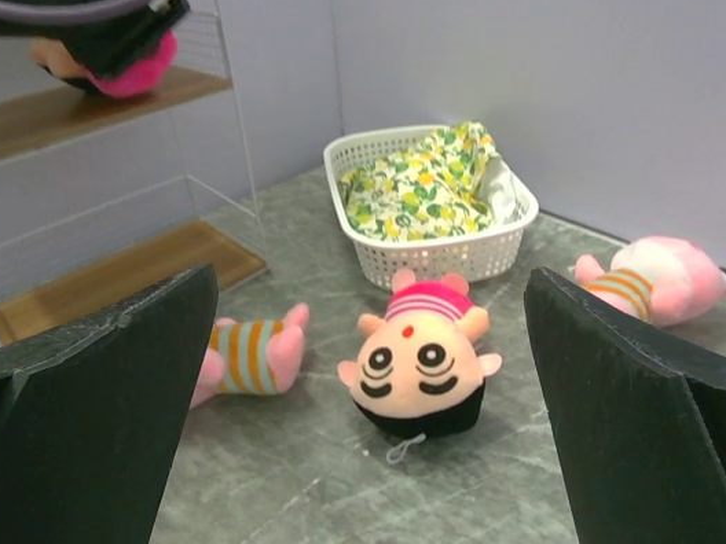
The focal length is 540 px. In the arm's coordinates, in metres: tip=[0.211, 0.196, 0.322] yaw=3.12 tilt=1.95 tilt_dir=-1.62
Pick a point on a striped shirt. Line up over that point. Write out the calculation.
Striped shirt: at (242, 341)
Where the gripper would land: below the picture
Error right in the picture ≈ -0.145 m
Error up in the picture ≈ 0.253 m
Picture right, in the arm's axes = (cos(yaw), sin(yaw)) = (cos(3.12), sin(3.12)) = (-1.000, 0.022)
Picture up, in the arm's axes = (-sin(yaw), cos(yaw)) = (-0.022, -1.000)
Move = error right · picture right + error up · picture up = -0.145 · (-1.000, 0.022) + 0.253 · (-0.022, -1.000) = (0.139, -0.256) m
Goal = tip + move = (0.211, 0.196) + (0.139, -0.256) = (0.350, -0.060) m
Distance to move = √(0.139² + (-0.256)²) = 0.291 m
Lined up before the move (within 0.02 m)? 0.291 ≥ 0.02, so no
